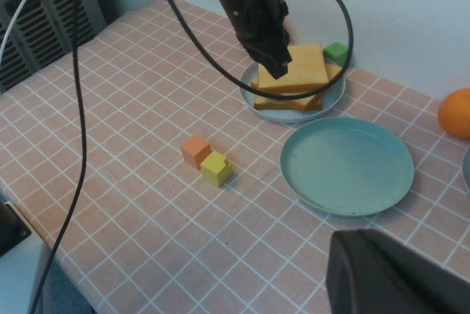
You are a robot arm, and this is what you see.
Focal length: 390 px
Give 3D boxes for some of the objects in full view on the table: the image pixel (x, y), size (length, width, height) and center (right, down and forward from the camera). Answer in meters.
yellow block: [216, 168]; [0.038, 0.035, 0.038]; [-0.027, 0.023, 0.611] m
orange block: [195, 151]; [0.039, 0.036, 0.039]; [-0.061, -0.003, 0.636] m

